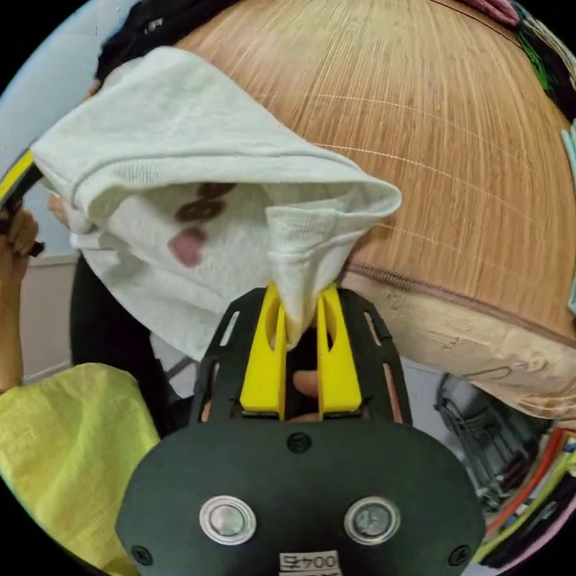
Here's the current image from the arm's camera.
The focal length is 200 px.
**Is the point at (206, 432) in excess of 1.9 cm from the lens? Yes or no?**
yes

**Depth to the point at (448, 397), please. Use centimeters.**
56.1 cm

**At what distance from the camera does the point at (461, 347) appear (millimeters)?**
153 mm

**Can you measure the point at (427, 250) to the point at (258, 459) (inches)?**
7.6 in

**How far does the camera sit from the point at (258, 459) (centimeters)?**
4.1 cm

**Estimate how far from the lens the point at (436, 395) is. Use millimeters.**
645 mm

